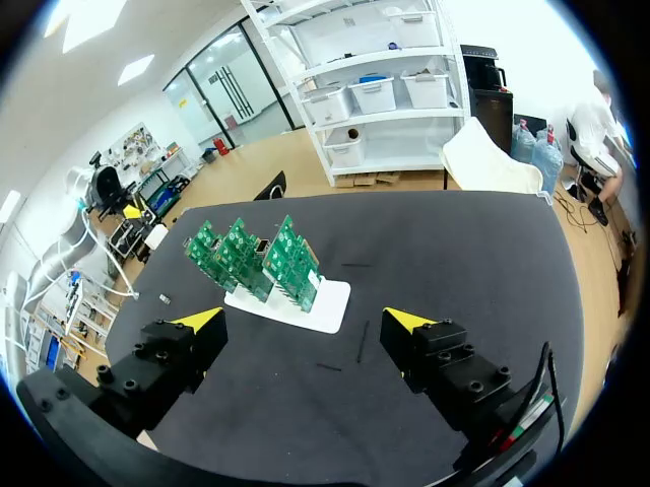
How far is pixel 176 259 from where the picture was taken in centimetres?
55.6

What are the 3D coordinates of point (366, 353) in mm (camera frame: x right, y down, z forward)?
(67, 144, 230)

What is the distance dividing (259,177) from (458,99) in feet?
7.320

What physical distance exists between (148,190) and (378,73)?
3908mm

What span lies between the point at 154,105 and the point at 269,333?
4.994 m

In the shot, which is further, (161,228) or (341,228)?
(161,228)

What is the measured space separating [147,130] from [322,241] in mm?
4555

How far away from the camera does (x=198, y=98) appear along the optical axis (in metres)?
3.208

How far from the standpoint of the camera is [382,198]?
0.405m

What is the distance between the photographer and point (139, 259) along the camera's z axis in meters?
1.979

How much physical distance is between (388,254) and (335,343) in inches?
6.11

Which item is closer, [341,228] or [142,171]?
[341,228]

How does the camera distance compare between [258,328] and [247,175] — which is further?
[247,175]

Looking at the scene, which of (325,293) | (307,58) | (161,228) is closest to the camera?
(325,293)

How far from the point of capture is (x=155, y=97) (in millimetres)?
2858

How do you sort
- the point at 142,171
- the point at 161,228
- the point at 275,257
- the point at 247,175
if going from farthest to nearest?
the point at 142,171, the point at 247,175, the point at 161,228, the point at 275,257

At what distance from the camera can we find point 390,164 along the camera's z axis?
1456 millimetres

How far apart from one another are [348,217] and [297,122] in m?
3.443

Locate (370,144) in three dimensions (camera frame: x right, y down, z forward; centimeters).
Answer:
(51.7, -81.2, 171.6)

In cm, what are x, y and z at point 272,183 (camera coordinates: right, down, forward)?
(-19.0, -26.5, 102.7)

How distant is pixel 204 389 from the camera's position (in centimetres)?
25.7

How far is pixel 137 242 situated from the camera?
224.1 centimetres

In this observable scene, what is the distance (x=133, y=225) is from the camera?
1773 millimetres
